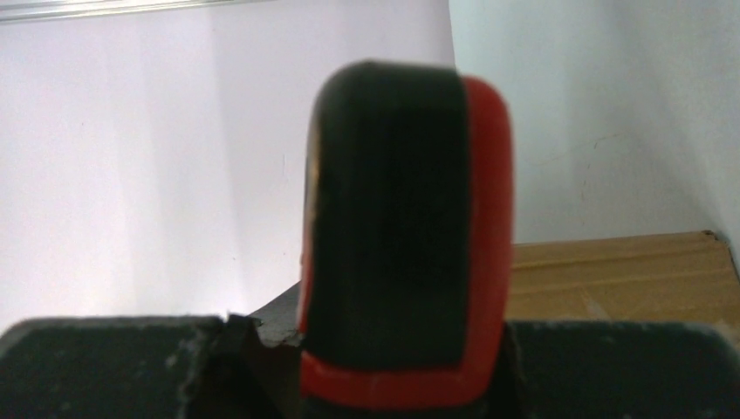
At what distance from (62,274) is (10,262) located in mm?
97

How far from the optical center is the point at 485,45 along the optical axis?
50.7 cm

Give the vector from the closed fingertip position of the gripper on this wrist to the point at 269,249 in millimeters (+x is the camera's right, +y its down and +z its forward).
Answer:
(-199, 57, 573)

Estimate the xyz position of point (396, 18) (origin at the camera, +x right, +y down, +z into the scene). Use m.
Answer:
(0.046, -0.373, 0.729)

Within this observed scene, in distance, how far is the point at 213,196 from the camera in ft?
2.35

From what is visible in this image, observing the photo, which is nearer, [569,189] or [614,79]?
[614,79]

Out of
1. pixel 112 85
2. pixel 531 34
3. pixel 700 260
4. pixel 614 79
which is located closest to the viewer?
pixel 700 260

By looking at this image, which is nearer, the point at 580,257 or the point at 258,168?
the point at 580,257

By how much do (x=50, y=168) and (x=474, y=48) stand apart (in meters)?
0.79

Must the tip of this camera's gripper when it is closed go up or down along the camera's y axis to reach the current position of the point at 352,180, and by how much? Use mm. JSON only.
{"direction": "up", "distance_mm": 22}

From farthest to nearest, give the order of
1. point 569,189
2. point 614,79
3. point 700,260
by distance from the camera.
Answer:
point 569,189 → point 614,79 → point 700,260

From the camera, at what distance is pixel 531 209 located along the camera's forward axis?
42.4 centimetres

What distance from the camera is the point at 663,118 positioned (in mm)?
230

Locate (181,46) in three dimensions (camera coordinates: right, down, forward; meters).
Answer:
(-0.368, -0.313, 0.712)

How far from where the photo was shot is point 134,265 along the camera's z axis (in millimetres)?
712

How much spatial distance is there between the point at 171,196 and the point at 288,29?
393 mm

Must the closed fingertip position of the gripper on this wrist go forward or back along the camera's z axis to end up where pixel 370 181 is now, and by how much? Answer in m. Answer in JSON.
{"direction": "back", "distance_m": 0.103}

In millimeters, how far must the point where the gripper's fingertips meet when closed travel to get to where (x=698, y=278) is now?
191

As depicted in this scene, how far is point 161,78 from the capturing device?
711 millimetres

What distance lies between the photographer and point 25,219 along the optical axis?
703mm

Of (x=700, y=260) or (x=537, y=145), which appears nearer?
(x=700, y=260)

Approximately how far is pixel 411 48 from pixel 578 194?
0.51m

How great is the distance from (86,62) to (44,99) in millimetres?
107

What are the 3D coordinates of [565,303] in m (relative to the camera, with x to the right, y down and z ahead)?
(0.111, 0.054, 0.216)

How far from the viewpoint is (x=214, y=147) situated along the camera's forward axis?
717 mm

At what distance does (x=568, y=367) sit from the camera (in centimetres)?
3.2

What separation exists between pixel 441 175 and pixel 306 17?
0.78 metres
